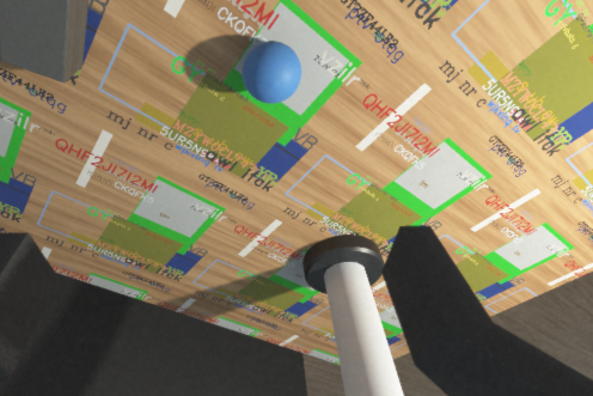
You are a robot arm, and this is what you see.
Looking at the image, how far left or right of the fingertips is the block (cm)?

left: 10.7

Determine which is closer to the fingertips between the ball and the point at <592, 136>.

ball

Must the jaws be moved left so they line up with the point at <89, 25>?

yep

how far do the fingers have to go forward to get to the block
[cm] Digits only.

14.7

